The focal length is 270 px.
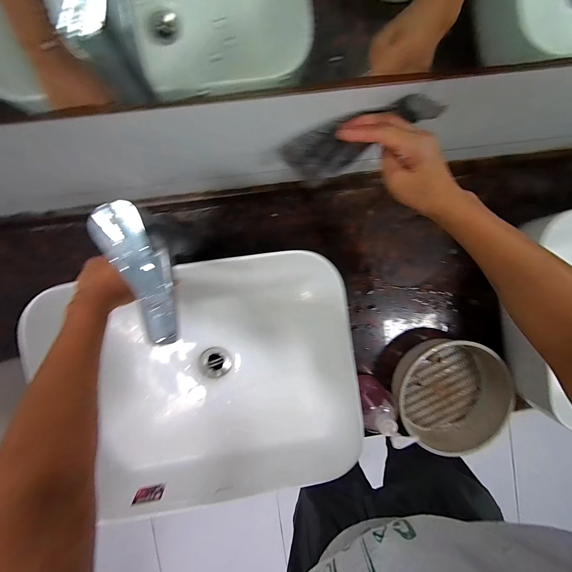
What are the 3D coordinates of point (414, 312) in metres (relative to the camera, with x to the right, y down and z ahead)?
(0.282, 0.058, 0.584)

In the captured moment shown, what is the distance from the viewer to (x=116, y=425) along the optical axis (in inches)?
19.47

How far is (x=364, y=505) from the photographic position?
0.47m

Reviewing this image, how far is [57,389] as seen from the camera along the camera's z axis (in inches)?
10.47

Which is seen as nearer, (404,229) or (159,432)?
(159,432)

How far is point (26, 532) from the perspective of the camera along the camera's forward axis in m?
0.19

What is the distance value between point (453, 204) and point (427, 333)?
392 millimetres

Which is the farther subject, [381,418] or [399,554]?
[381,418]

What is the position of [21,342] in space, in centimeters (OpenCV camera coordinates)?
(-39.8, 8.5, 40.1)

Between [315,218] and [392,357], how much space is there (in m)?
0.35

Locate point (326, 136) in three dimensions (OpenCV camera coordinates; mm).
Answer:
(49, -180, 320)

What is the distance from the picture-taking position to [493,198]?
605mm

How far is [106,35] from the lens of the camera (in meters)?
0.27

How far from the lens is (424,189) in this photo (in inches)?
11.72

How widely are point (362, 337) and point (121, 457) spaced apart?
515mm

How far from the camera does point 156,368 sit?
517 mm

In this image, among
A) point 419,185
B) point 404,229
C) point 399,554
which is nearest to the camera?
point 399,554

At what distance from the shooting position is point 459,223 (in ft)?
0.98

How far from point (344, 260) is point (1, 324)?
2.282 feet

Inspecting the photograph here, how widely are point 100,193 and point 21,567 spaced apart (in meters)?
0.58

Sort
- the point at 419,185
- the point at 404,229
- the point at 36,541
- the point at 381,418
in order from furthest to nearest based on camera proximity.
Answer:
the point at 404,229, the point at 381,418, the point at 419,185, the point at 36,541

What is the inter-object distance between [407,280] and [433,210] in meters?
0.30

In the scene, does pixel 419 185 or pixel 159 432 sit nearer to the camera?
pixel 419 185
